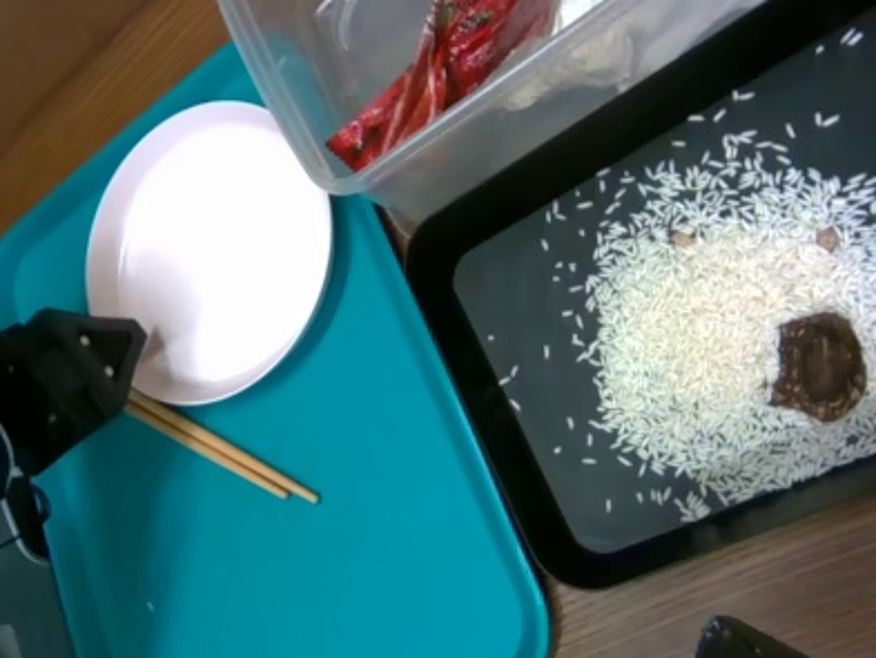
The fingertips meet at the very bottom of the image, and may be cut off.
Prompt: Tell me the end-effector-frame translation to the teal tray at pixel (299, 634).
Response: 2.5 cm left; 22.6 cm down; 24.2 cm forward

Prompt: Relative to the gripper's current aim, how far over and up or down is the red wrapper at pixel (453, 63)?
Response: 4.8 cm right; 6.9 cm up

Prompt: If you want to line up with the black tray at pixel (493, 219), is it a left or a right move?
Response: right

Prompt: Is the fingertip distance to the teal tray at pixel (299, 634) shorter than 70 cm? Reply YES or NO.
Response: YES

